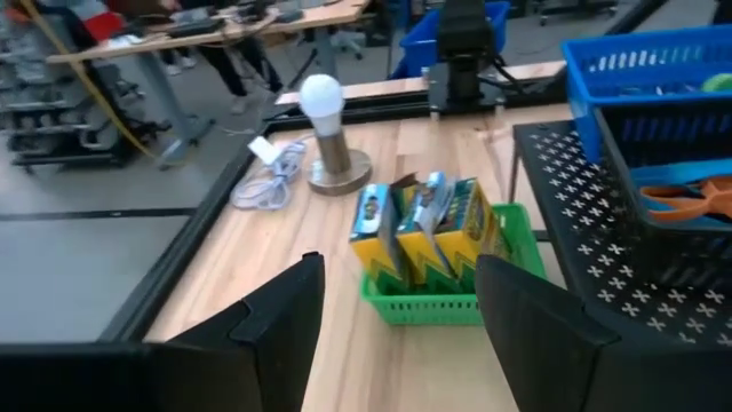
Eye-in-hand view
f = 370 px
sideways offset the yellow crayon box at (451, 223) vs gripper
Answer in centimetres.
5.6 centimetres to the right or so.
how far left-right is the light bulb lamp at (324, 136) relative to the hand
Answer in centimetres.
About 7.2 centimetres to the left.
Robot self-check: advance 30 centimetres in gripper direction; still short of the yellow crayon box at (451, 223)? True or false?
False
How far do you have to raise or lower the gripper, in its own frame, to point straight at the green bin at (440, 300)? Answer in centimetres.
Shift 11.8 centimetres down.
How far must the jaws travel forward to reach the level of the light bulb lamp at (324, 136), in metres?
0.407 metres along the approach axis.
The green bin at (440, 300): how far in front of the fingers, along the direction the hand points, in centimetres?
The green bin at (440, 300) is 16.3 centimetres ahead.
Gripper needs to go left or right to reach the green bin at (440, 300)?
Right for the green bin at (440, 300).
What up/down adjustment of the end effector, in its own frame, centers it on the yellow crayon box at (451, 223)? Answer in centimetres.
Move 5.9 centimetres down.
